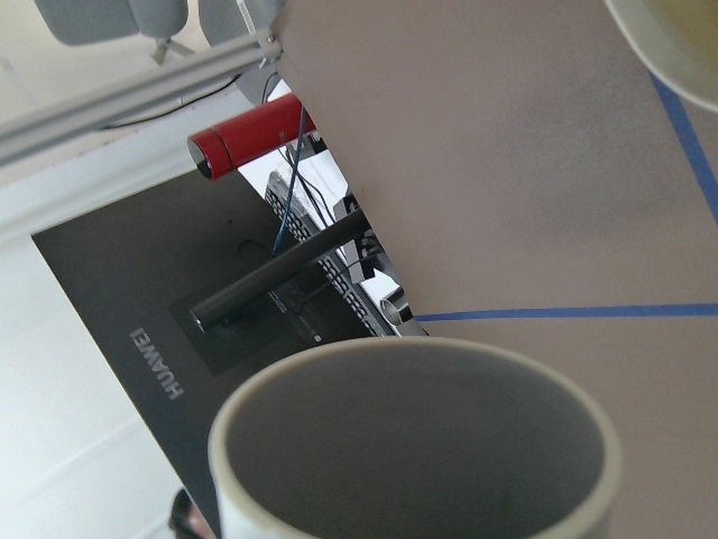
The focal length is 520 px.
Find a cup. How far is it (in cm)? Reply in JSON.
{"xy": [410, 437], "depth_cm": 15.0}
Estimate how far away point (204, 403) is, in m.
0.67
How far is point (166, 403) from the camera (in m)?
0.66
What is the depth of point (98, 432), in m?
2.21
